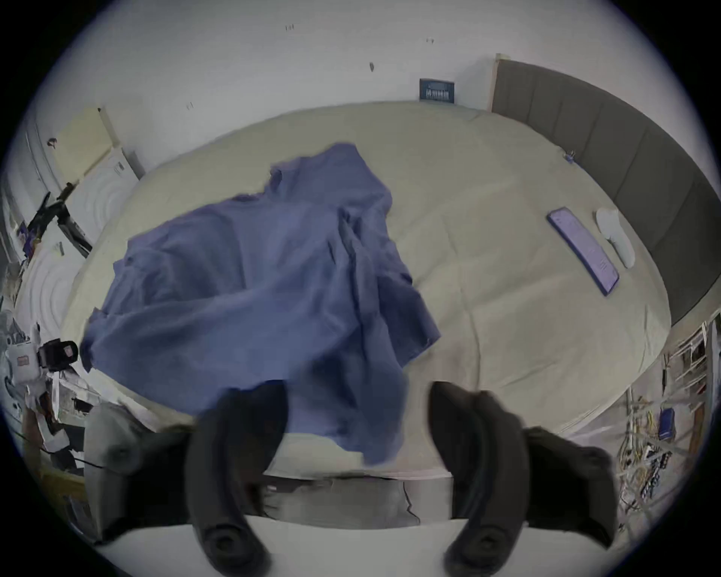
> The spot at pixel (412, 404) — depth in millimetres? Number only.
156
> i need the depth for the spot at pixel (380, 177)
Use millimetres. Number only.
310
> What is the distance between the spot at pixel (497, 134) and the spot at pixel (421, 212), measured point to point in millimetres? Number only.
473
> From this vantage point, how far off is the spot at pixel (537, 308) in millimetres? Number only.
180
> What distance separates the spot at pixel (427, 122) from the camera in millimetres? Number only.
467
> Identify whichever of the spot at pixel (504, 204) and the spot at pixel (497, 134) lies farther from the camera.
spot at pixel (497, 134)
> What's the distance from my viewpoint to the spot at pixel (421, 212) in millimetres? Number only.
260
